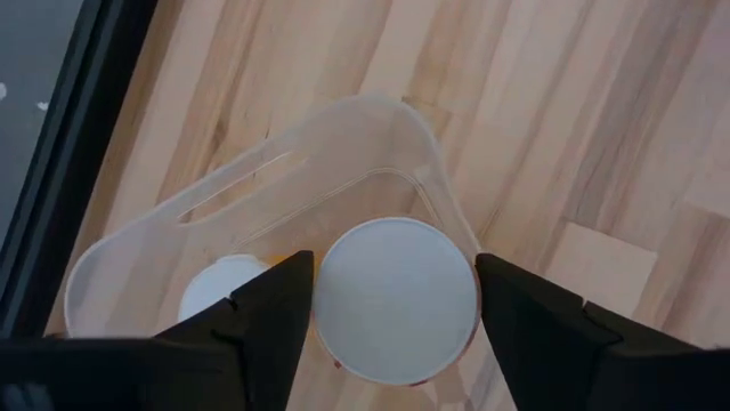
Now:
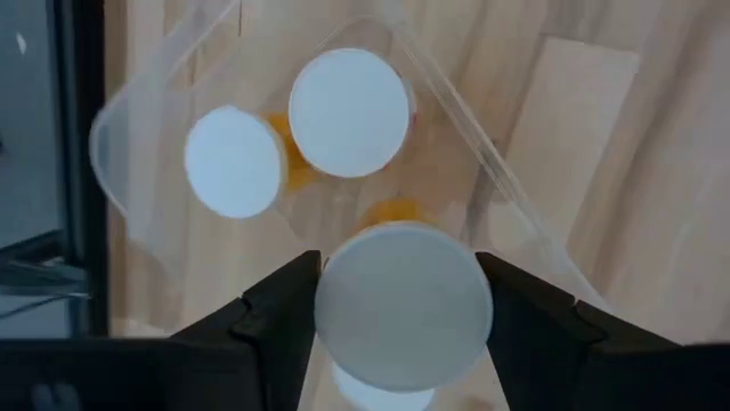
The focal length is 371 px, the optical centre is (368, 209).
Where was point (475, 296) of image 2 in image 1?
moved
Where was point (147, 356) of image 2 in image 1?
on the gripper
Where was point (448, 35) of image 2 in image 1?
[473, 202]
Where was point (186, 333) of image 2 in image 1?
on the gripper
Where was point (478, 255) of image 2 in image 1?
on the gripper
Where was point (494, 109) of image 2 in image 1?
hidden
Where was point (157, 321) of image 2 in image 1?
out of view
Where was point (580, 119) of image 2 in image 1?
hidden
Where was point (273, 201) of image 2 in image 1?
hidden
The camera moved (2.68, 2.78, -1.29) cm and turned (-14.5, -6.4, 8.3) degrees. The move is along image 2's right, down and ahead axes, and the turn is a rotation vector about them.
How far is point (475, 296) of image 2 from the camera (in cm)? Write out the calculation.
Same point in image 1: it moved, so can't triangulate
Depth ≈ 8.4 cm
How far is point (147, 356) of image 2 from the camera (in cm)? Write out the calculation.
Same point in image 1: it moves with the camera, so can't triangulate
Depth ≈ 3.5 cm
